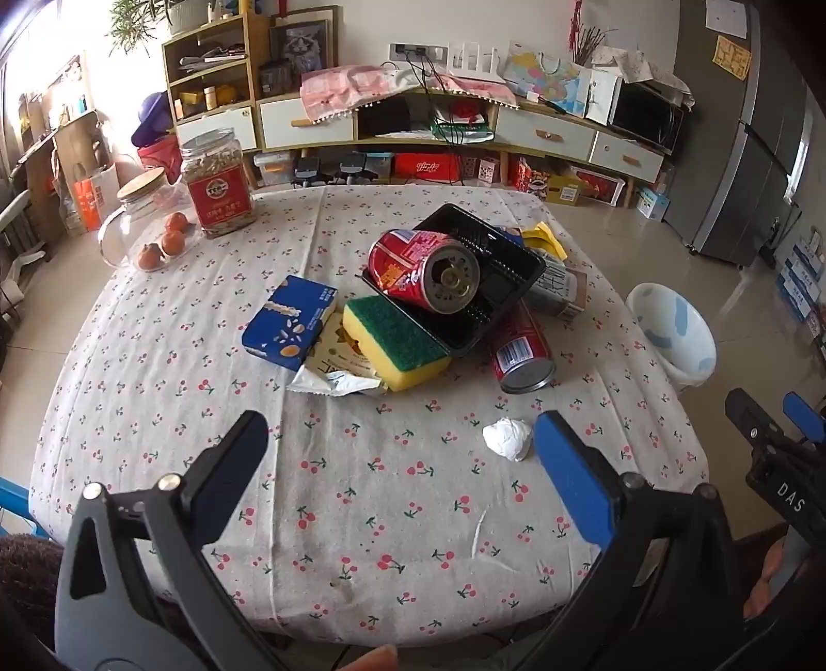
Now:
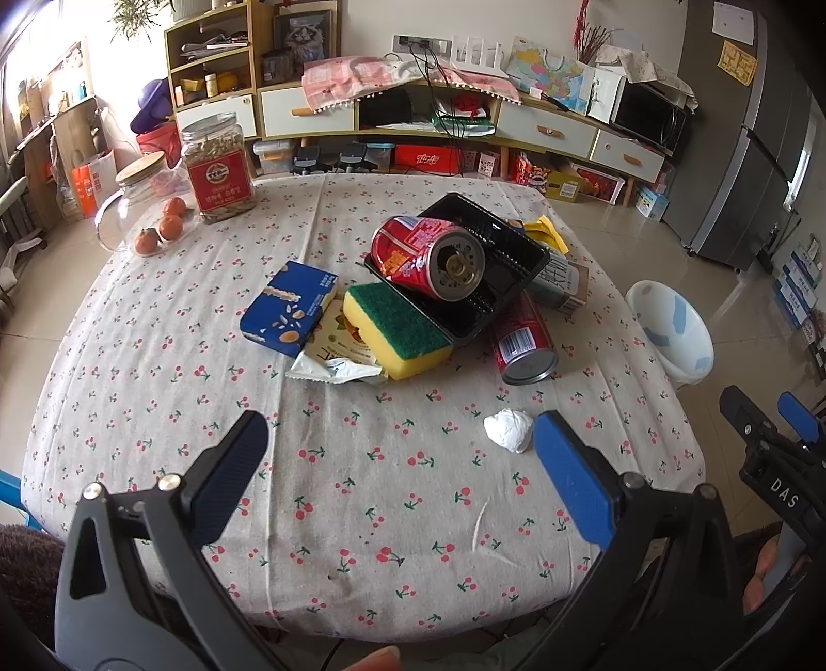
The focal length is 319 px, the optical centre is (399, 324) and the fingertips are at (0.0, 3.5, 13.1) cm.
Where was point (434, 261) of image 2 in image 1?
[429, 274]
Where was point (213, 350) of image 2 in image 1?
[216, 364]
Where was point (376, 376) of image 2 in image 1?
[375, 388]
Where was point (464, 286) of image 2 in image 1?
[459, 299]
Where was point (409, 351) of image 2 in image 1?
[407, 363]
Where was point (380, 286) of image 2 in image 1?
[378, 299]
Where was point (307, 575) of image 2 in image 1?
[310, 582]
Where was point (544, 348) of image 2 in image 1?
[541, 357]
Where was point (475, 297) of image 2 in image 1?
[472, 308]
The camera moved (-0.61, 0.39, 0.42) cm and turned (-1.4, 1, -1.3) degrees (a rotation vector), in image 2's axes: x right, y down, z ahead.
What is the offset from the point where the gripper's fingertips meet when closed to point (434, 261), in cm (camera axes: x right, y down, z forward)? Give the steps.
Same point in image 1: (429, 274)
Lens distortion: small
Corrected for the turn = (429, 274) rotated by (1.4, -1, 1.3) degrees = (425, 267)
Disparity in x = 425 - 434 = -9 px, too small to triangulate
Depth ≈ 20.0 cm
Right of the camera ≈ 2.2 cm
Down from the camera ≈ -4.1 cm
Offset = (right, down, depth) - fingertips = (2.2, -4.1, 20.0) - (0.0, 3.5, 13.1) = (2.2, -7.6, 6.9) cm
Would closing now pinch that exact spot? no
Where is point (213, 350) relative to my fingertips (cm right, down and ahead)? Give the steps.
Same point in image 1: (216, 364)
Lens distortion: too large to triangulate
Depth ≈ 26.0 cm
Right of the camera ≈ -17.4 cm
Down from the camera ≈ 2.4 cm
Offset = (right, down, depth) - fingertips = (-17.4, 2.4, 26.0) - (0.0, 3.5, 13.1) = (-17.4, -1.1, 12.9) cm
Would closing now pinch that exact spot? no
